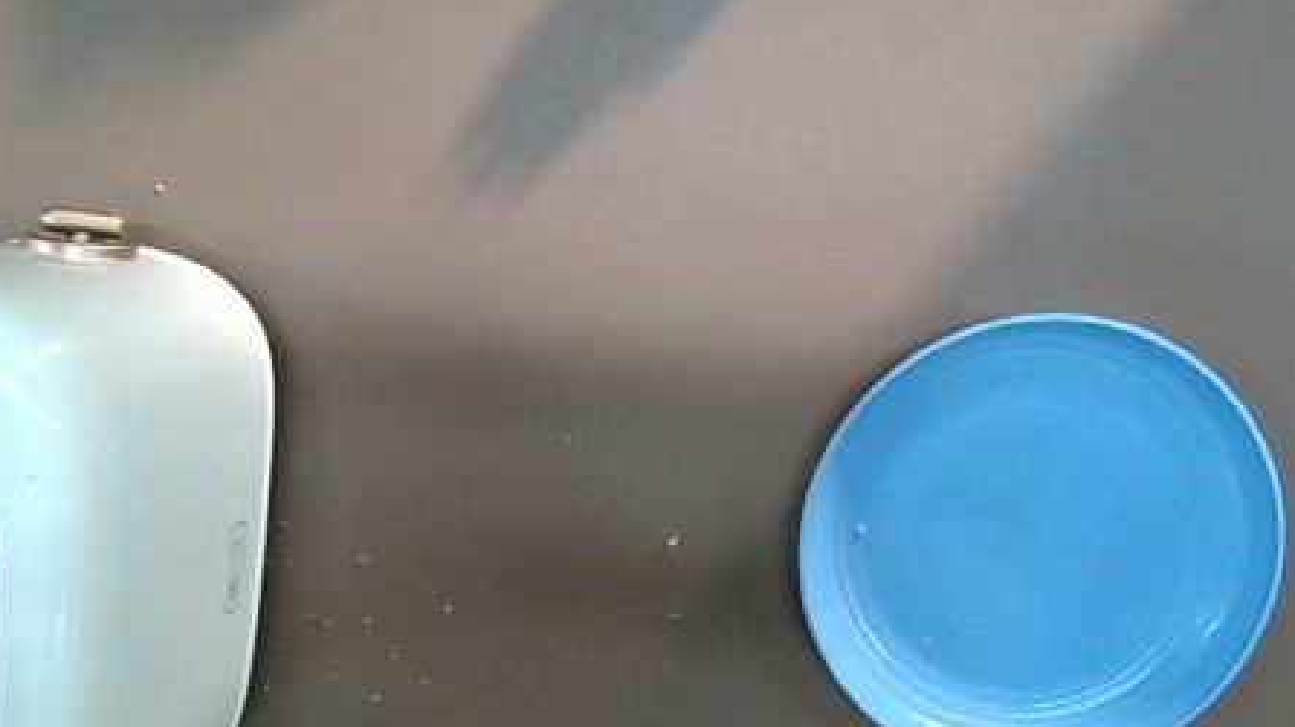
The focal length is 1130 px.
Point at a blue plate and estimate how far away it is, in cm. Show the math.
Location: (1041, 540)
Opposite edges: (798, 545), (1284, 545)
Size in pixels = 1284 - 798 = 486 px
Physical size ~ 20.1 cm
Depth = focal length * physical size / size in pixels = 1130 * 20.1 / 486 = 46.7 cm
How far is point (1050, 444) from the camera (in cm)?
47.1
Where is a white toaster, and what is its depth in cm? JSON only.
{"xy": [88, 496], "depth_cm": 32.8}
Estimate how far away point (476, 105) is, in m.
0.454
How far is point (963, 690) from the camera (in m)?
0.490
